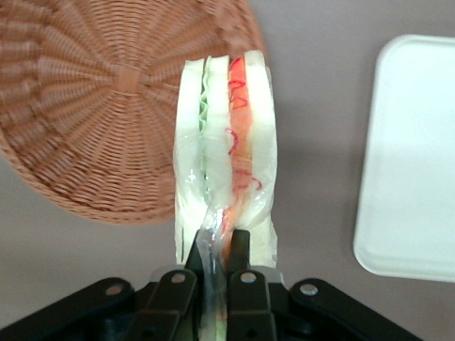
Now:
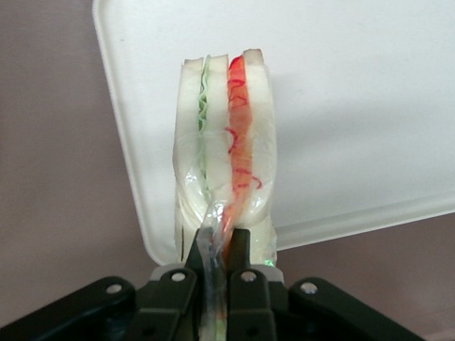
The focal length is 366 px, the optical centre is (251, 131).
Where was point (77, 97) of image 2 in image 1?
[339, 116]
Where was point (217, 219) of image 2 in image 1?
moved
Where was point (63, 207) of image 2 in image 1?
[299, 195]
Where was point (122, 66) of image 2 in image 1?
[382, 102]
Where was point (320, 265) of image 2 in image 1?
out of view
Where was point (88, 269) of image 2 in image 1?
[300, 248]
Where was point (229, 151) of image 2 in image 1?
moved
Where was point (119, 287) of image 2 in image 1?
on the gripper
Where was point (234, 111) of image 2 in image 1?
moved
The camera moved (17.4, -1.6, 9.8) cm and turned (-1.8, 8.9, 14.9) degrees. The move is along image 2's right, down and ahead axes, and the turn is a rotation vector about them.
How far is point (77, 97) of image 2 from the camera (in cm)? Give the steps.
Match in image 1: (339, 116)
Lens distortion: small
Corrected for the turn = (339, 116) rotated by (1.8, -8.9, -14.9) degrees = (273, 91)
Shift in x = 273 - 77 = 196 px
Pixels from centre = 273 - 251 = 22 px
Depth = (focal length × move right - pixels from centre × move ahead) / shift = (366 × 17.4 - 22 × 9.8) / 196 = (6368.4 - 215.6) / 196 = 6152.8 / 196 = 31.4 cm
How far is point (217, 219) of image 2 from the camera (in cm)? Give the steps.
Match in image 1: it moved, so can't triangulate
Depth ≈ 14.6 cm
